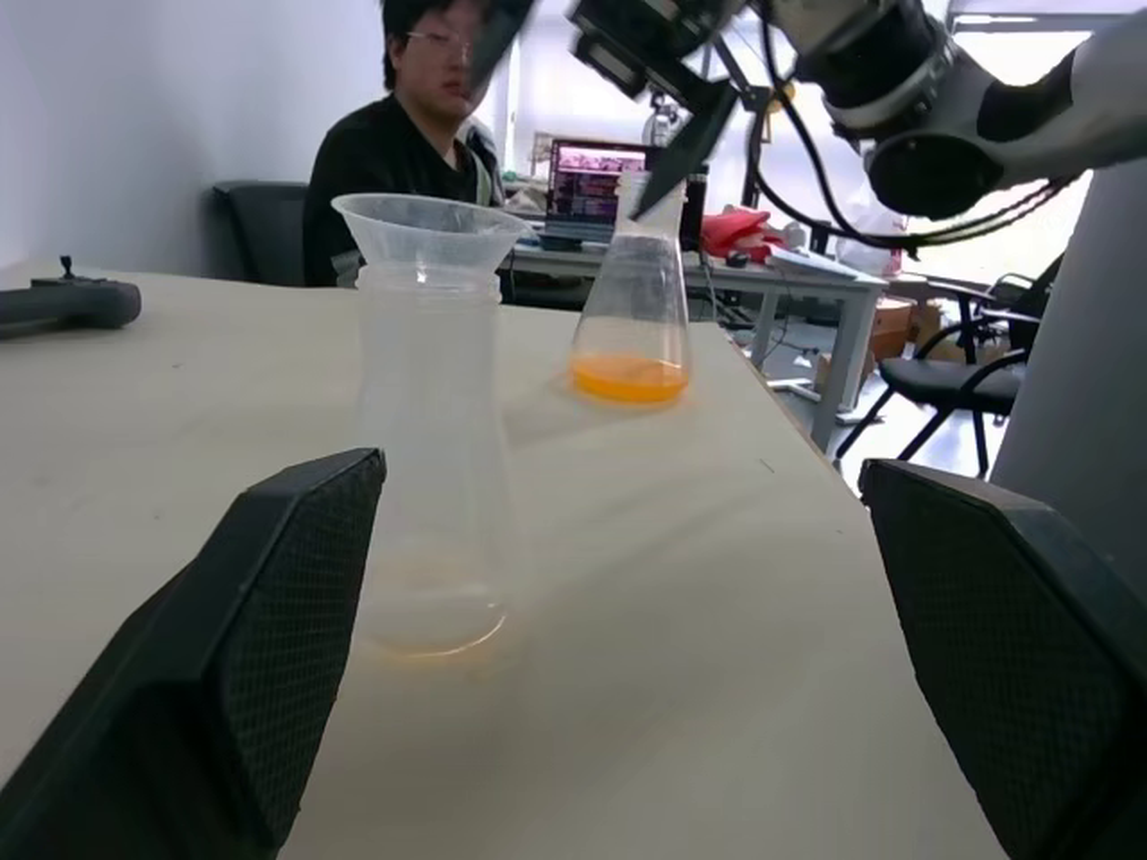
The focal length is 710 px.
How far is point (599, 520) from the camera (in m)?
0.358
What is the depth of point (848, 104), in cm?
37.0
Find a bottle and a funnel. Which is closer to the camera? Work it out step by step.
Bottle: at (631, 341), depth ≈ 50.3 cm
Funnel: at (396, 228), depth ≈ 18.7 cm
Depths: 18.7 < 50.3
Answer: funnel
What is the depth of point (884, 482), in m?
0.097
